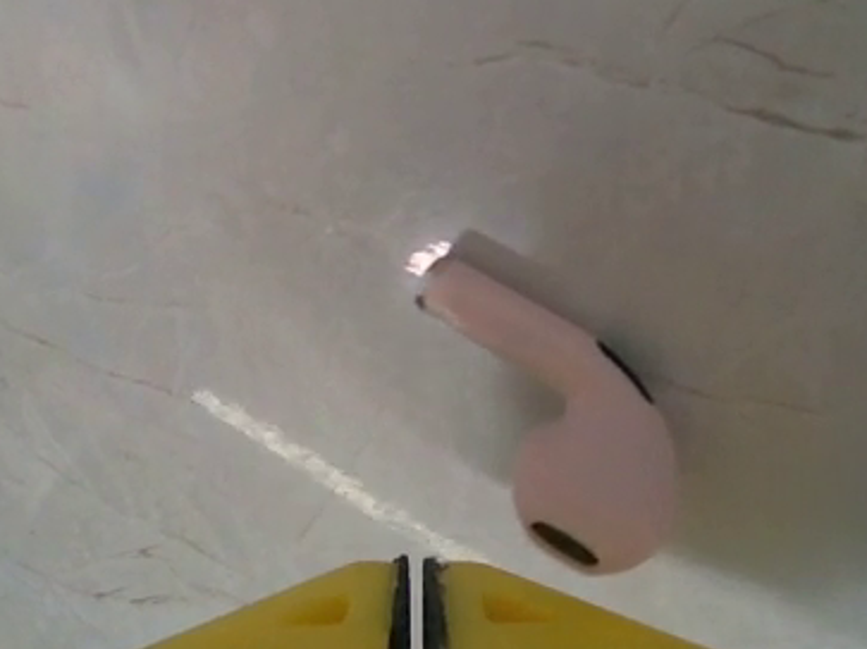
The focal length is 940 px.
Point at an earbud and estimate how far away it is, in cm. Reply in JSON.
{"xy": [593, 480], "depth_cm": 8.7}
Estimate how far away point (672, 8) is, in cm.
7.5
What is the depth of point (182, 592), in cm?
13.9
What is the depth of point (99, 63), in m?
0.105
